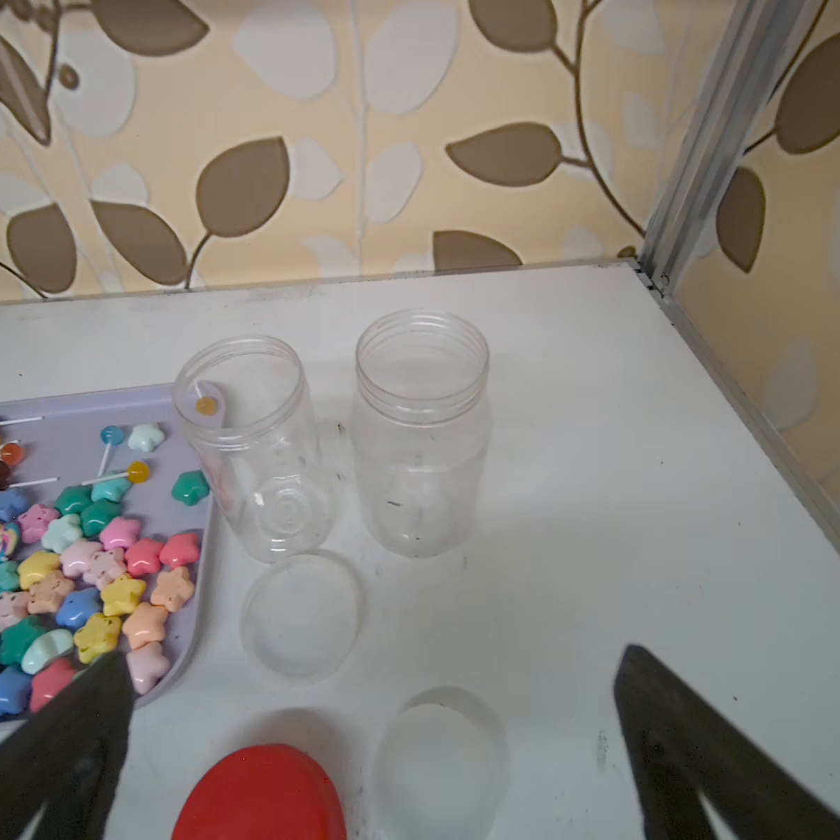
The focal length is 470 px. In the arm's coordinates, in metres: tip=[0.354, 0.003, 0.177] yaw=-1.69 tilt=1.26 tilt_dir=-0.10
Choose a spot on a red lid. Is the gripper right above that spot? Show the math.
Red lid: pixel (264, 794)
Where the gripper would land: (388, 813)
Offset right in the image ~ -0.050 m
Offset up in the image ~ 0.002 m
Image right, in the arm's axes = (cos(yaw), sin(yaw)) = (cos(-1.69), sin(-1.69)) = (-0.119, -0.993)
Image up, in the arm's axes = (-sin(yaw), cos(yaw)) = (0.993, -0.119)
Move = offset right * image right + offset up * image up = -0.050 * (-0.119, -0.993) + 0.002 * (0.993, -0.119) = (0.008, 0.049) m
Goal = tip + move = (0.354, 0.003) + (0.008, 0.049) = (0.362, 0.052) m
Distance to move = sqrt(0.008**2 + 0.049**2) = 0.050 m
Lined up (within 0.02 m)? 0.050 >= 0.02, so no
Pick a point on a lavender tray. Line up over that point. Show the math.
Lavender tray: pixel (59, 442)
Where the gripper would land: (388, 813)
Offset right in the image ~ -0.252 m
Offset up in the image ~ 0.216 m
Image right, in the arm's axes = (cos(yaw), sin(yaw)) = (cos(-1.69), sin(-1.69)) = (-0.119, -0.993)
Image up, in the arm's axes = (-sin(yaw), cos(yaw)) = (0.993, -0.119)
Move = offset right * image right + offset up * image up = -0.252 * (-0.119, -0.993) + 0.216 * (0.993, -0.119) = (0.244, 0.225) m
Goal = tip + move = (0.354, 0.003) + (0.244, 0.225) = (0.598, 0.228) m
Distance to move = sqrt(0.244**2 + 0.225**2) = 0.332 m
Lined up to begin with (within 0.02 m)? 0.332 >= 0.02, so no
